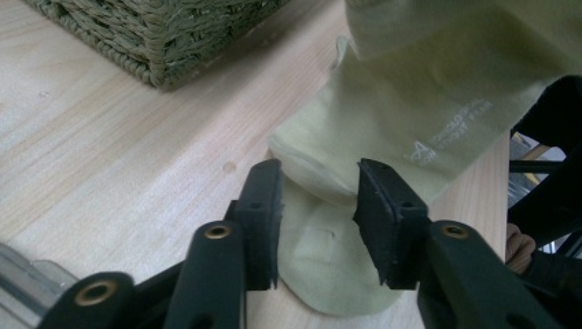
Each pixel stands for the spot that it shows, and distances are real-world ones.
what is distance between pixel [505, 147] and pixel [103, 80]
26 cm
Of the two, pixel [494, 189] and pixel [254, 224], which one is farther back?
pixel [494, 189]
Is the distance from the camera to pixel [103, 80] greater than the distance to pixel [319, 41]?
nope
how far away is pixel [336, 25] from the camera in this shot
23 cm
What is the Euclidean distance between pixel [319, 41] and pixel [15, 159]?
18 cm
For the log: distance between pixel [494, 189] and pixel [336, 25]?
16 cm
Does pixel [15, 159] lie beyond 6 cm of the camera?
yep
